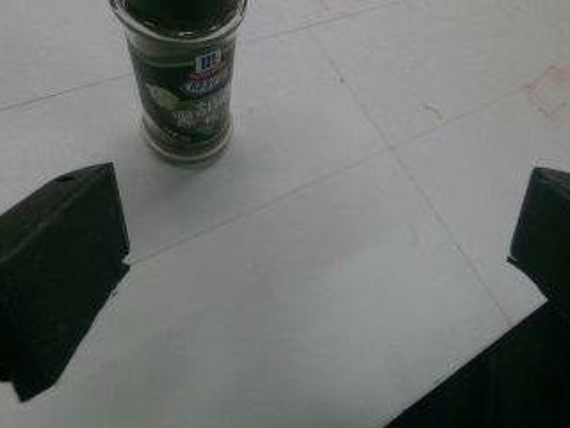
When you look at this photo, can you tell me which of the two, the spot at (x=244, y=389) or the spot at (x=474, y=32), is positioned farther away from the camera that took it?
The spot at (x=474, y=32)

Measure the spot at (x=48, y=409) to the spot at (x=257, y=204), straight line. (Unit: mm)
110 mm

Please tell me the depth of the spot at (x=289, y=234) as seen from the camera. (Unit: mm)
177 mm

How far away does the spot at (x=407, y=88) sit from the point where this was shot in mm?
224 mm

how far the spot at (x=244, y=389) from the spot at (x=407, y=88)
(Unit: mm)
182 mm

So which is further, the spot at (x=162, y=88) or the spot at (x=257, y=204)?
The spot at (x=257, y=204)

